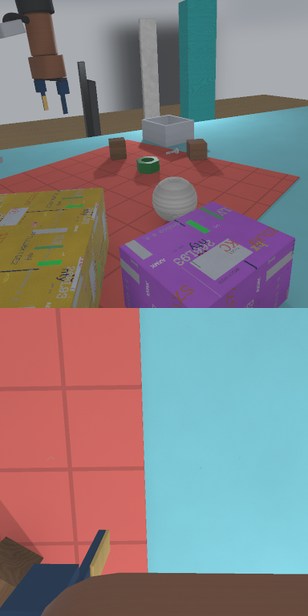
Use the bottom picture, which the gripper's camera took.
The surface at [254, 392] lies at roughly 24.2 cm from the camera.
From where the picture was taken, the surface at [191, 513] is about 26.2 cm away.
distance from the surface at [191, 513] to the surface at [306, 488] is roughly 7.6 cm
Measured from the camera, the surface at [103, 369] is 24.2 cm away.
